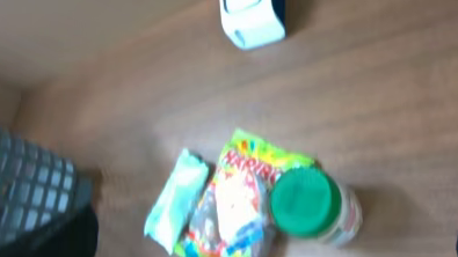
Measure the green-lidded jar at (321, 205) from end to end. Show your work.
Real size ≈ 9.6 cm
Edge pixels: (270, 194), (361, 214)
Size in pixels = √((361 − 270)² + (214 − 194)²) = 93 px
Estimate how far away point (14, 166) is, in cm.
55.4
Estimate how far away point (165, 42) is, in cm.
74.7
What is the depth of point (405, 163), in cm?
39.7
